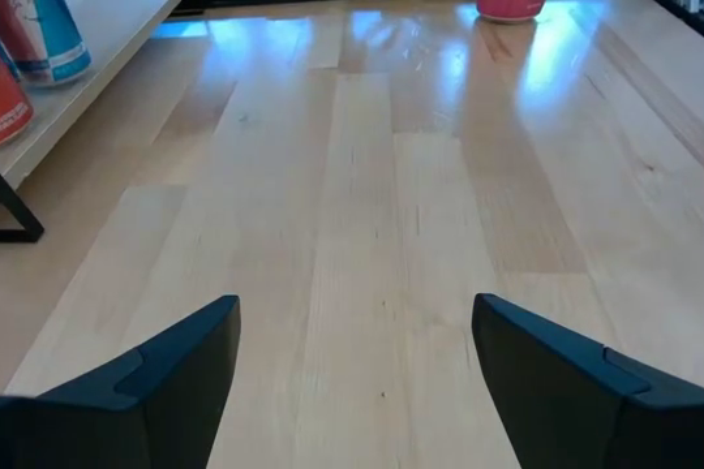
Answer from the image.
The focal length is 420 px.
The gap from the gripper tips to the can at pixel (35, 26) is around 29.9 cm.
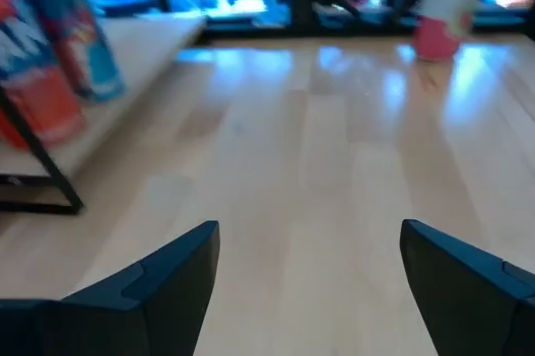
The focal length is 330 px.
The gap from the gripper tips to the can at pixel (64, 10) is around 28.8 cm.
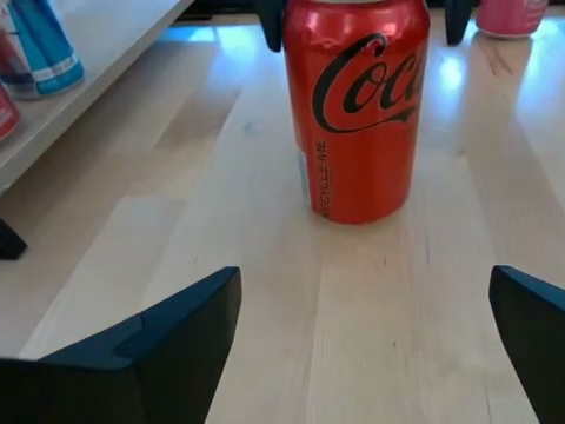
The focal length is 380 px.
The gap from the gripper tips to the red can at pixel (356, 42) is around 9.7 cm.
